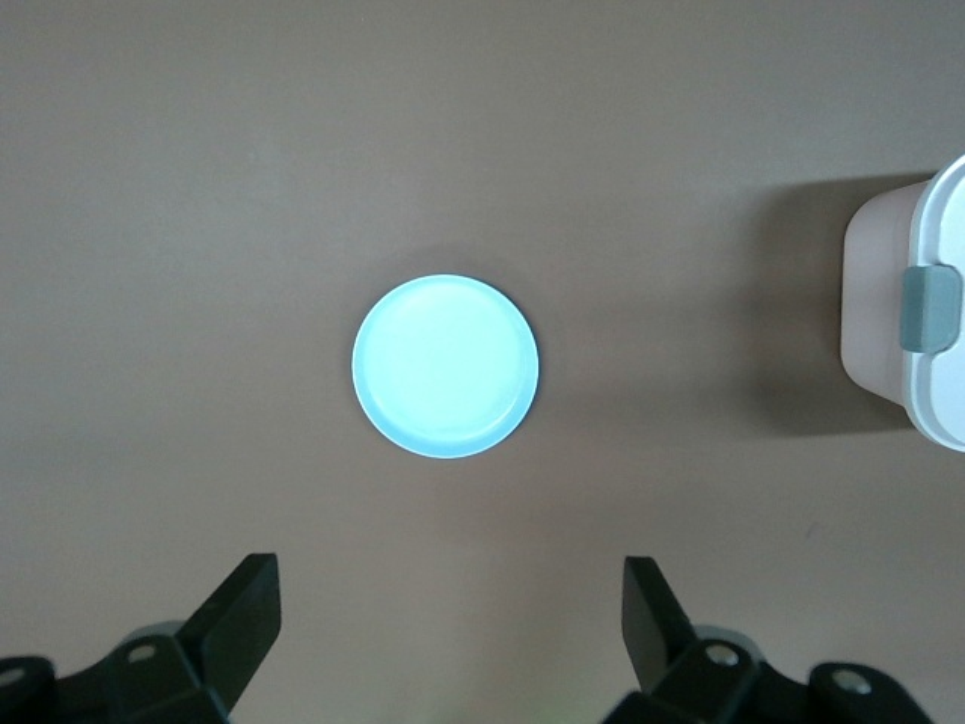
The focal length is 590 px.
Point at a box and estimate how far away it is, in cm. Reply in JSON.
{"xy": [915, 309], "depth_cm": 43.8}
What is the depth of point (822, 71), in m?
0.55
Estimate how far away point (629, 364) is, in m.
0.60
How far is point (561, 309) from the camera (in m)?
0.59
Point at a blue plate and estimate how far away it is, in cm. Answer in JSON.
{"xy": [445, 367], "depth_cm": 59.8}
